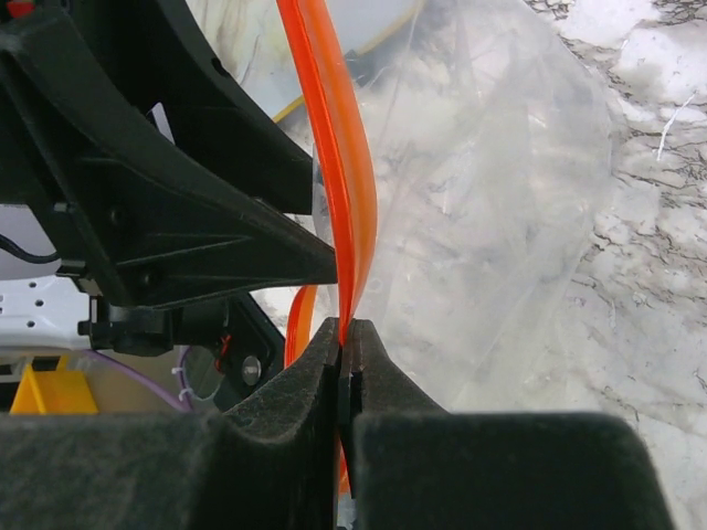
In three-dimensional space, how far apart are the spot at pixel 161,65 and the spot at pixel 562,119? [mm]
Roughly 254 mm
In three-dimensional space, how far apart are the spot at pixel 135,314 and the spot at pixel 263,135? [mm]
Roughly 316 mm
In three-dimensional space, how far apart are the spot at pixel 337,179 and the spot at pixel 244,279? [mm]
Roughly 80 mm
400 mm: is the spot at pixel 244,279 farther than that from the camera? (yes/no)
No
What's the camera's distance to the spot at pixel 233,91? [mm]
Roughly 190 mm
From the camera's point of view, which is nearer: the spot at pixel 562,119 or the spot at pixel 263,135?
The spot at pixel 263,135
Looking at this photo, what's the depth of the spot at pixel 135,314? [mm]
Roughly 445 mm
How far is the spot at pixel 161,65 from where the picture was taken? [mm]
Roughly 181 mm
